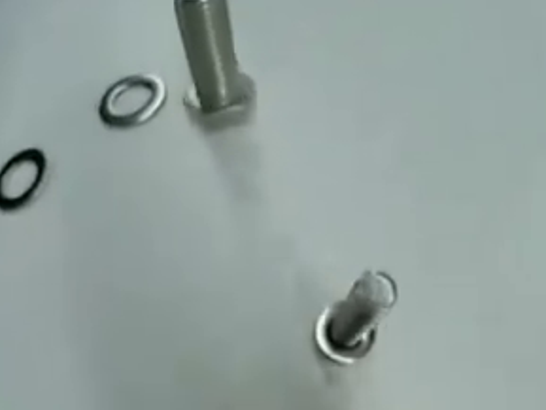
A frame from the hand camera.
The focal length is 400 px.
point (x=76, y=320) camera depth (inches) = 5
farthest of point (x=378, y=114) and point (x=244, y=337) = point (x=378, y=114)
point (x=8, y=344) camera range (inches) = 5
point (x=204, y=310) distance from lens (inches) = 5
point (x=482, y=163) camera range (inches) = 7
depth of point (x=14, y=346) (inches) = 5
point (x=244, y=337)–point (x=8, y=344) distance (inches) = 4
